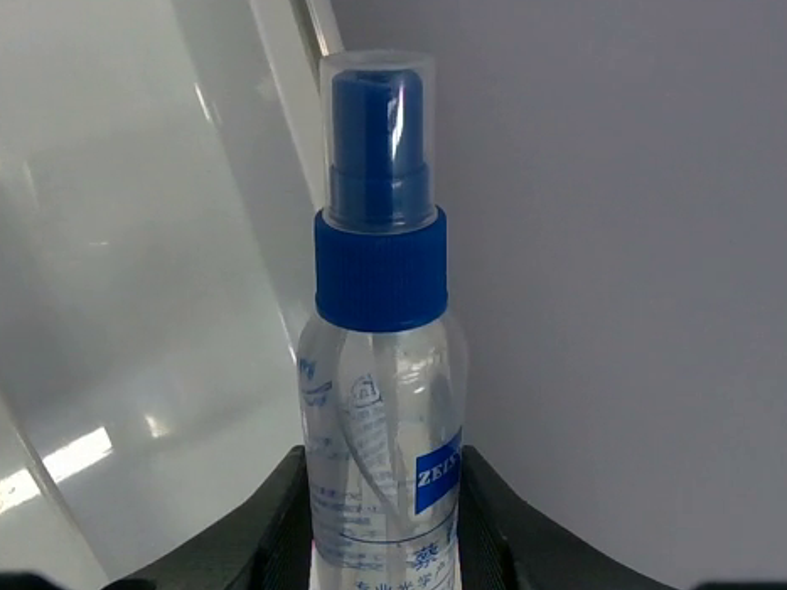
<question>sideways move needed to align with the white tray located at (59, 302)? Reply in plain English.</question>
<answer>It's 8.9 cm to the left.</answer>
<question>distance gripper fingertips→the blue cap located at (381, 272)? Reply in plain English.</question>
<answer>My estimate: 5.4 cm.</answer>
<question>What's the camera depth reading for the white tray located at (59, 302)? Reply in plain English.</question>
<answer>Somewhere near 17.8 cm.</answer>
